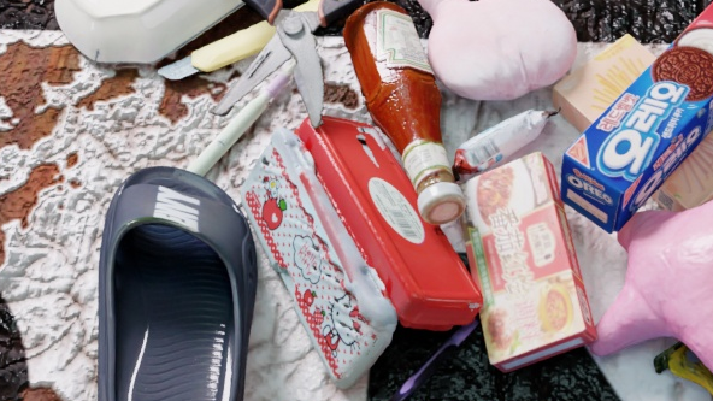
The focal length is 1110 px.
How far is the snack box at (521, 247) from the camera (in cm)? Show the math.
Opposite edges: (496, 166), (545, 359)
Physical span ≈ 14.5 cm
Span in pixels = √((545 − 496)² + (359 − 166)²) = 199 px
Depth = focal length × physical span / span in pixels = 1110 × 14.5 / 199 = 80.9 cm
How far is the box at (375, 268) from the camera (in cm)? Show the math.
Opposite edges: (303, 121), (418, 329)
Physical span ≈ 17.6 cm
Span in pixels = √((418 − 303)² + (329 − 121)²) = 238 px
Depth = focal length × physical span / span in pixels = 1110 × 17.6 / 238 = 82.1 cm
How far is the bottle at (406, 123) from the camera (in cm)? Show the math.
Opposite edges: (370, 2), (446, 223)
Physical span ≈ 18.0 cm
Span in pixels = √((446 − 370)² + (223 − 2)²) = 234 px
Depth = focal length × physical span / span in pixels = 1110 × 18.0 / 234 = 85.4 cm
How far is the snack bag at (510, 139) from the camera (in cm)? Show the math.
Opposite edges: (453, 164), (556, 112)
Physical span ≈ 9.0 cm
Span in pixels = √((556 − 453)² + (164 − 112)²) = 115 px
Depth = focal length × physical span / span in pixels = 1110 × 9.0 / 115 = 86.9 cm
